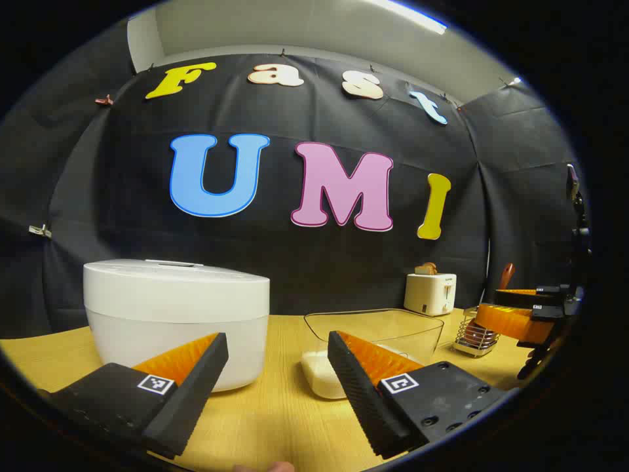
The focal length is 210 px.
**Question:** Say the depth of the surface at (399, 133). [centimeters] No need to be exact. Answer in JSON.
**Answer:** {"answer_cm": 71}

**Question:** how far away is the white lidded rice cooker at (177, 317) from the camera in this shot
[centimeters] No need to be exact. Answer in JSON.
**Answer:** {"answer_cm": 15}

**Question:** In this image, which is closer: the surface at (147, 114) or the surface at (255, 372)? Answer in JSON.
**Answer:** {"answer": "surface at (255, 372)"}

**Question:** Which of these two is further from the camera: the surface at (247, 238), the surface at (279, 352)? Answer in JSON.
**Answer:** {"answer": "surface at (247, 238)"}

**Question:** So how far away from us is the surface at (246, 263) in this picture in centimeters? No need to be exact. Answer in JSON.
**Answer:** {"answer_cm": 60}

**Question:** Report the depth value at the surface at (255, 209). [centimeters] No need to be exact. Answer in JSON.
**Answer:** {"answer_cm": 59}

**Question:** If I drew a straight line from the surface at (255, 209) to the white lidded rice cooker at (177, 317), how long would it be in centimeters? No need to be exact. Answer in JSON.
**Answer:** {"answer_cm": 48}

